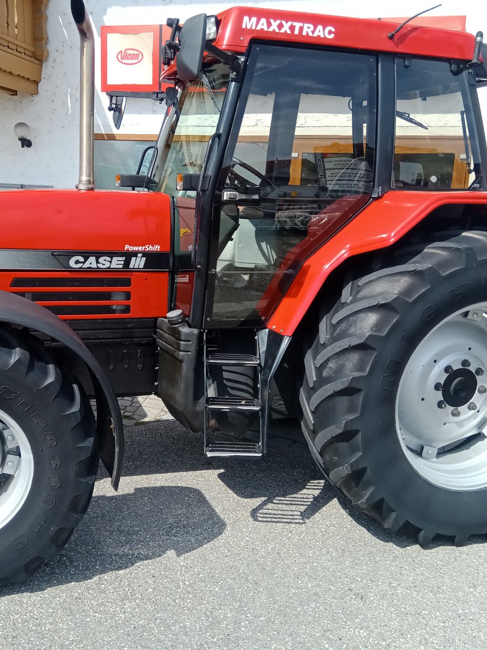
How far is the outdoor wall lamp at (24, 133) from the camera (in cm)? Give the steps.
Edge pixels: (20, 122), (24, 148)
True size ≈ 33.9 cm
Size in the image = √((24 - 20)² + (148 - 122)²) = 26 px
Focal length ≈ 630 px
Depth = focal length · true size / size in the image = 630 · 33.9 / 26 = 821.4 cm
